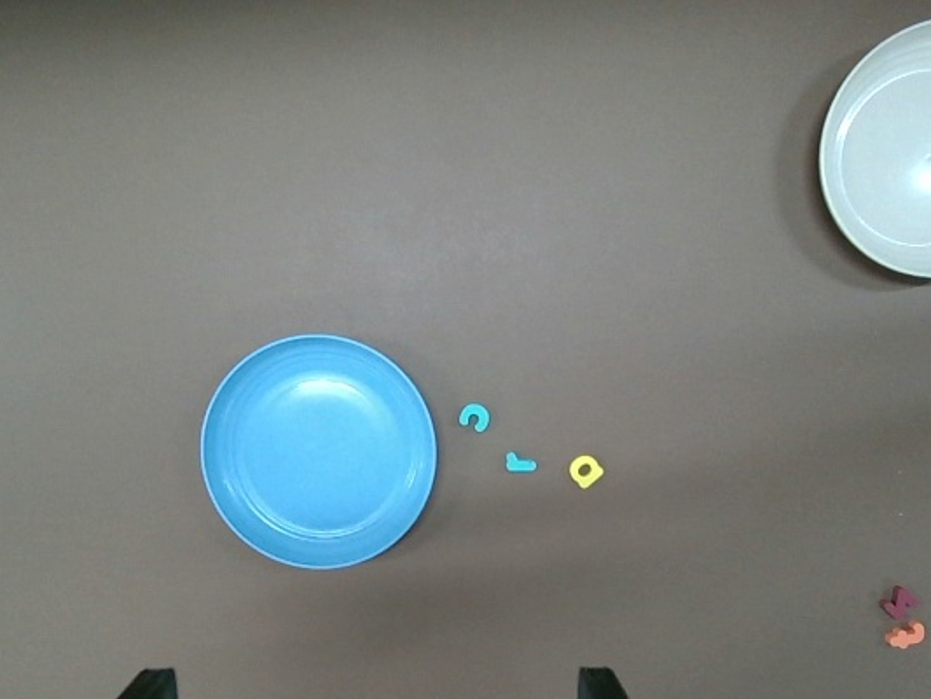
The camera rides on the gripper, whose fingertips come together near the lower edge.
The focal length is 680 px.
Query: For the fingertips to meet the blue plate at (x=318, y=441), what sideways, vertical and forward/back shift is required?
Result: left 8.0 cm, up 1.3 cm, forward 42.3 cm
